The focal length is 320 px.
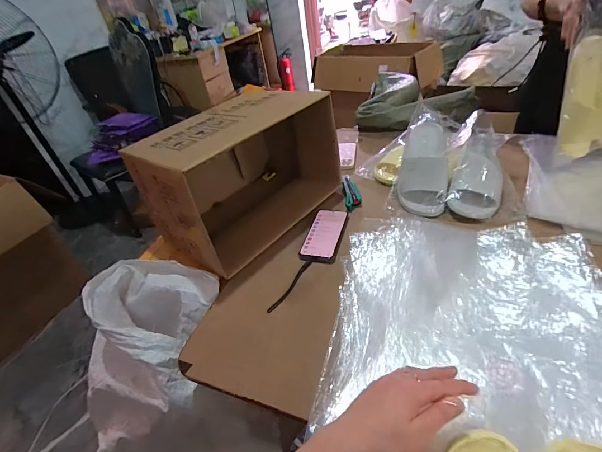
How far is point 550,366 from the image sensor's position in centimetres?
40.8

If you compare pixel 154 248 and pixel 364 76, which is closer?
pixel 154 248

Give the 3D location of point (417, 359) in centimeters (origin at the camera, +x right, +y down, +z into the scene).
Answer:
(16.0, 18.4, 44.2)

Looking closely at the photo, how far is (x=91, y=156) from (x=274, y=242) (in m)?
1.619

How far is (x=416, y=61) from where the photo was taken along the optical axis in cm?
221.3

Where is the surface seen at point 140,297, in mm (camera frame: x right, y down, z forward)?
(-353, 157, 704)

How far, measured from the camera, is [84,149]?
2.240m

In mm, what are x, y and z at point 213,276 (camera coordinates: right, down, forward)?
(-186, 105, 679)

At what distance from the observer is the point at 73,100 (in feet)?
6.967

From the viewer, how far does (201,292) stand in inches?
25.67

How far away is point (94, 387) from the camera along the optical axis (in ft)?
2.160

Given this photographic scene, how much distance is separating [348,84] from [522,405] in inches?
92.89

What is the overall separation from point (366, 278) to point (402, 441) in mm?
259

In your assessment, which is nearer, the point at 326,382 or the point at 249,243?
the point at 326,382

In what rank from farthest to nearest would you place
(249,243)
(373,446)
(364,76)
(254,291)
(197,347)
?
(364,76) → (249,243) → (254,291) → (197,347) → (373,446)

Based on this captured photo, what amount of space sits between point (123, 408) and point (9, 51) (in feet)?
6.791

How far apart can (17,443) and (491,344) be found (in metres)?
1.551

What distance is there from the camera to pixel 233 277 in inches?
26.30

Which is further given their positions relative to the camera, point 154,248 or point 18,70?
point 18,70

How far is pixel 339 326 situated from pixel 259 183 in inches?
23.49

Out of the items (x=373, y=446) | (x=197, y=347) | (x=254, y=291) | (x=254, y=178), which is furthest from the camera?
(x=254, y=178)

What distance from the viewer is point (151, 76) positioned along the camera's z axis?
1923 millimetres

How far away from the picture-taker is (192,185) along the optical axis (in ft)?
2.776
